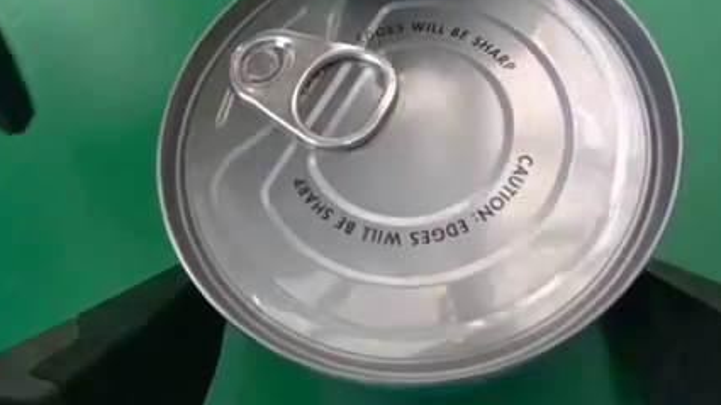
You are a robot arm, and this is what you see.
distance from camera to the point at (134, 134)?
Roughly 129 millimeters.

Need to know the nearer one: the point at (693, 227) or the point at (631, 219).
The point at (631, 219).

Find the distance between the point at (652, 317) and the camera.
Roughly 90 millimeters.

Which has the lower depth value, the point at (63, 233) or the point at (402, 312)?
The point at (402, 312).

